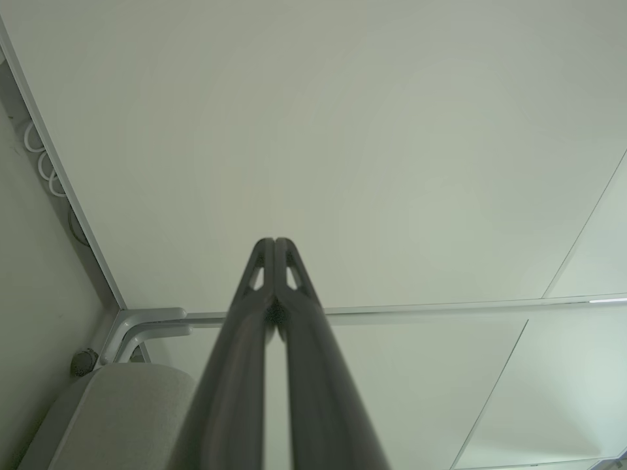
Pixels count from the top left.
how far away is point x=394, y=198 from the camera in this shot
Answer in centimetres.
71.2 cm.
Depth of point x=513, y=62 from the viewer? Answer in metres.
0.570 m.
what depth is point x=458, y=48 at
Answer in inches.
21.6 in.
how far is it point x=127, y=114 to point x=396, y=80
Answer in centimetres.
48.9 cm.
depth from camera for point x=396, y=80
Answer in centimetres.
56.9 cm.
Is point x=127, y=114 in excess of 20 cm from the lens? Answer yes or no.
Yes.
